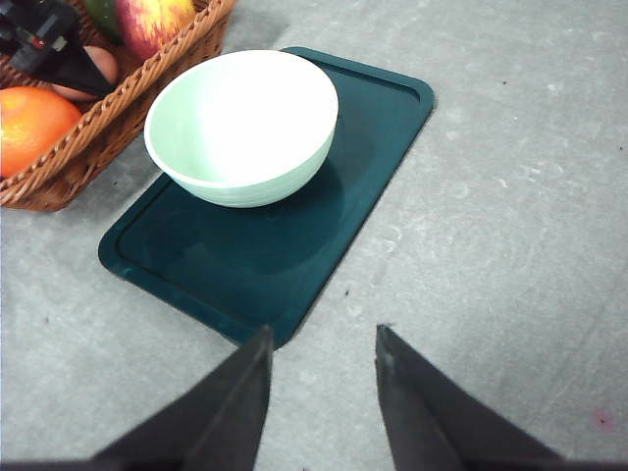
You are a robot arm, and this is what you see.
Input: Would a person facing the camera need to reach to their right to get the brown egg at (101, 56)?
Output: Yes
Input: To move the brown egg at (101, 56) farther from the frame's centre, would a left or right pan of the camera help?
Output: Right
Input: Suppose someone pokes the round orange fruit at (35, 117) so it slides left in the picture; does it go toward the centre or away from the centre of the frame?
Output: Away from the centre
